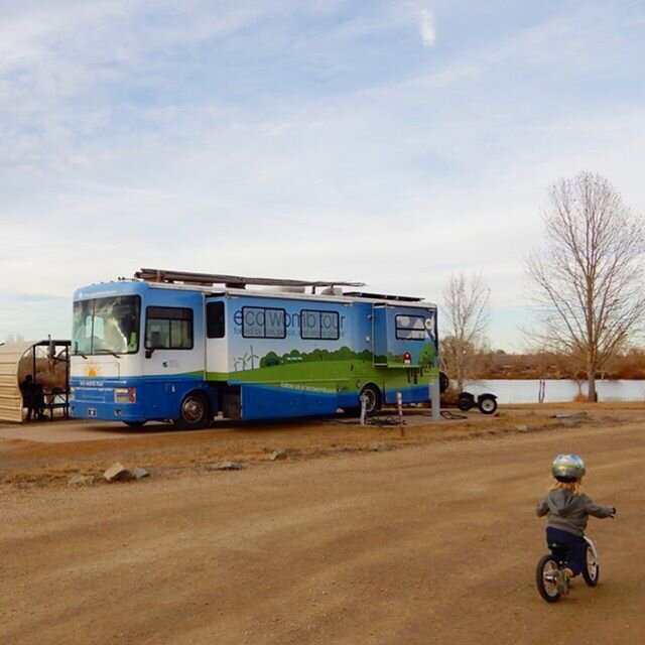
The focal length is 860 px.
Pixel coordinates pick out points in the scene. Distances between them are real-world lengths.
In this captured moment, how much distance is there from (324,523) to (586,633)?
12.3 ft

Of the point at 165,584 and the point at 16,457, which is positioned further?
the point at 16,457

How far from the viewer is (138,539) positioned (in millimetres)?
8070

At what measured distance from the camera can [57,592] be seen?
6.34 metres

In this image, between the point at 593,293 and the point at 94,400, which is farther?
the point at 593,293

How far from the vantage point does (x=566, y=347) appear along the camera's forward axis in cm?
4228

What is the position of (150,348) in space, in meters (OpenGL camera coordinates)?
(-3.57, -0.53, -17.77)

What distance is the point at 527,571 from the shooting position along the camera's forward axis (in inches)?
273

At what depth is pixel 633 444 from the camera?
16.7 m

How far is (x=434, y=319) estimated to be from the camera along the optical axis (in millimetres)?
23609

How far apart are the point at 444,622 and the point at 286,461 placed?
861cm

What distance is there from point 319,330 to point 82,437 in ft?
20.3

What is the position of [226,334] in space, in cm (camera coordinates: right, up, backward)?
(-208, -25, -1853)

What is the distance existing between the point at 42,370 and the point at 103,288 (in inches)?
241

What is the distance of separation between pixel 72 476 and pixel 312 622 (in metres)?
7.48

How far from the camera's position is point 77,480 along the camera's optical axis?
460 inches

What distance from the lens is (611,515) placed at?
6219 mm

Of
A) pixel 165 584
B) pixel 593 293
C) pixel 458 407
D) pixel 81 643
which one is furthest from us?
pixel 593 293

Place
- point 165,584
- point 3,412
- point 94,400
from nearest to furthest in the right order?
point 165,584 → point 94,400 → point 3,412

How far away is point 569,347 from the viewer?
42.2 metres

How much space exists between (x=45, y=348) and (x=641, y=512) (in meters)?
16.8

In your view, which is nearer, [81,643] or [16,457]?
[81,643]

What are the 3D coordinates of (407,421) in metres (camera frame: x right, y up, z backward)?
(2.17, -2.53, -21.83)
